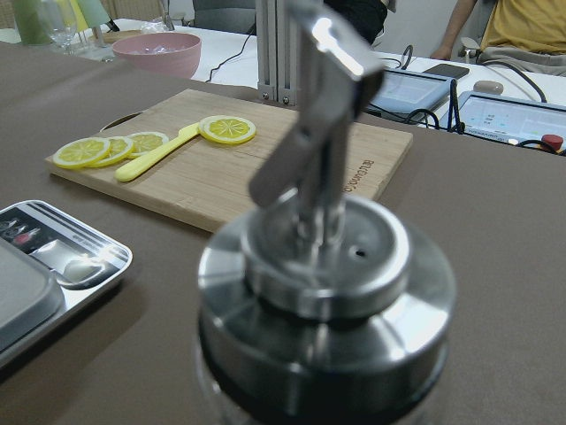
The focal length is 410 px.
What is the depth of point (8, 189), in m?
0.411
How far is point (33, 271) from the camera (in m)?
0.263
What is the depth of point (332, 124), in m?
0.062
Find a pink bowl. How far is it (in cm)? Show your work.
Position in the image: (179, 57)
Edge pixels: (115, 41), (199, 58)
Span in pixels = √((199 - 115)² + (58 - 41)²) = 86 px
Actual span ≈ 19.6 cm
Depth = focal length · actual span / span in pixels = 410 · 19.6 / 86 = 93.4 cm
